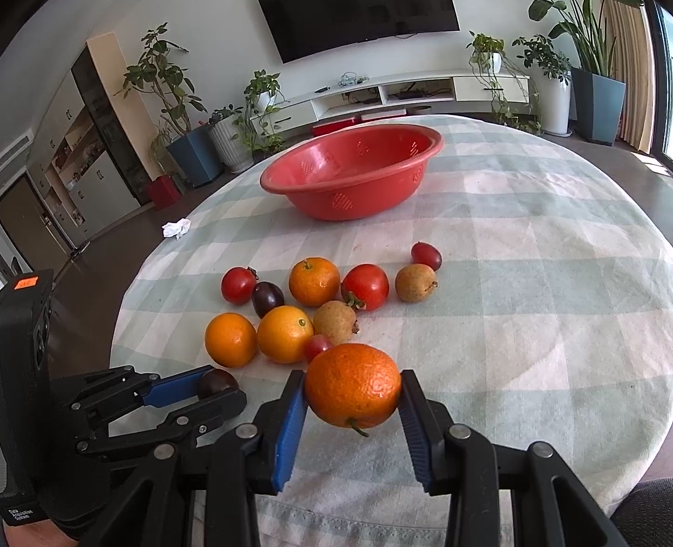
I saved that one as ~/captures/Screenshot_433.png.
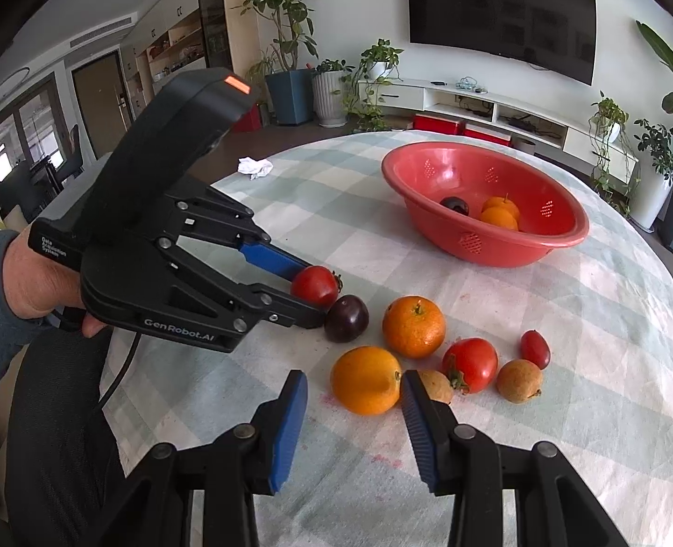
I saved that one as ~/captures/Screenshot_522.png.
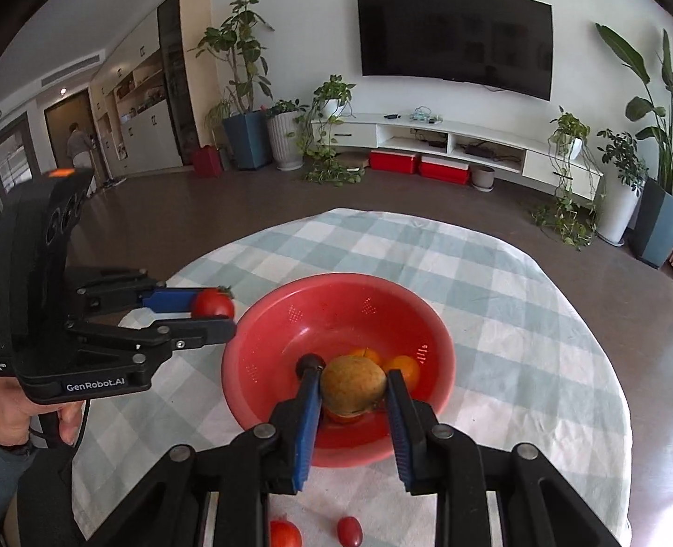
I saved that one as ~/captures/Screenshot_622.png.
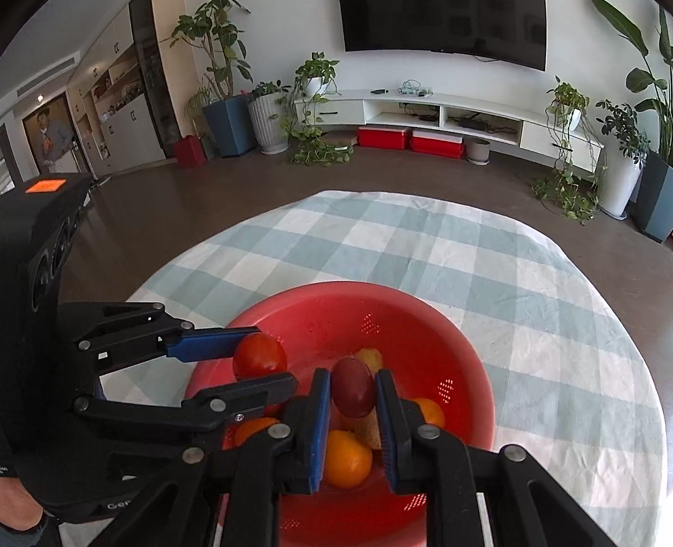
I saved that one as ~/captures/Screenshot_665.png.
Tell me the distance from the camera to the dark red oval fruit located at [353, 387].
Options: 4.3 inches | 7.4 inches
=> 4.3 inches
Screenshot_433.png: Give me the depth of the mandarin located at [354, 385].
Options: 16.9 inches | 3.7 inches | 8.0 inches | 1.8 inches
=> 3.7 inches
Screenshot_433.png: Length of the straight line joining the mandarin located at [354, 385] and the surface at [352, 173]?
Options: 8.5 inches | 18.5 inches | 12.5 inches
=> 12.5 inches
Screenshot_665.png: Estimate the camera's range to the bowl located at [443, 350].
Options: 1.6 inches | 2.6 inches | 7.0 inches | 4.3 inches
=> 7.0 inches
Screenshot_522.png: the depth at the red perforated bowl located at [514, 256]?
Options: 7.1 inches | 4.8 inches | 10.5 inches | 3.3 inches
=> 7.1 inches
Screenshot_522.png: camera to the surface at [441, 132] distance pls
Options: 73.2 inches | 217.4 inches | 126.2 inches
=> 73.2 inches
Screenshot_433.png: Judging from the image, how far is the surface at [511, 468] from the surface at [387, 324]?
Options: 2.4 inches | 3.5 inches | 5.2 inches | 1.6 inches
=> 5.2 inches
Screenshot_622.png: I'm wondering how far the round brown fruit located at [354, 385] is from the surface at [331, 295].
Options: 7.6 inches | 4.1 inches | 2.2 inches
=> 7.6 inches
